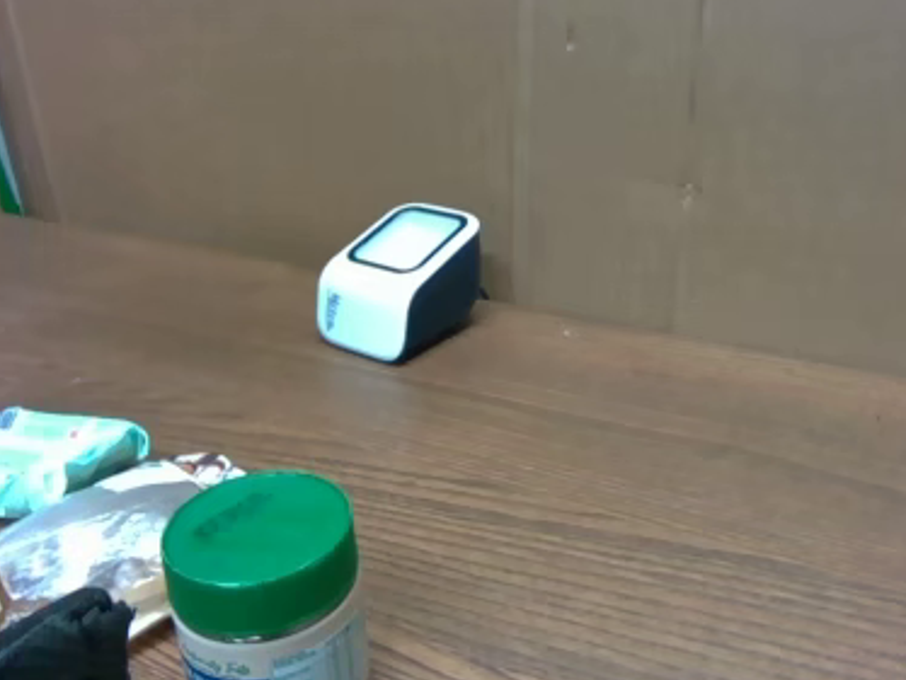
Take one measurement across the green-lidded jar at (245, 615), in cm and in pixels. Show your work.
True span: about 6.2 cm
Opposite edges: (178, 626), (362, 598)
Span in the image = sqrt((362 - 178)^2 + (626 - 598)^2) = 186 px
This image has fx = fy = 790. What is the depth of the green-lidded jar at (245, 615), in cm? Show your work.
Depth = focal length * true span / span in the image = 790 * 6.2 / 186 = 26.3 cm
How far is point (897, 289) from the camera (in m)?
0.567
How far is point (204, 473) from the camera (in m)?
0.404
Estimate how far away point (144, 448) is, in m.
0.438
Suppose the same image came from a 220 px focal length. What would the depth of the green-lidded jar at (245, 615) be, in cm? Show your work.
Depth = focal length * true span / span in the image = 220 * 6.2 / 186 = 7.3 cm
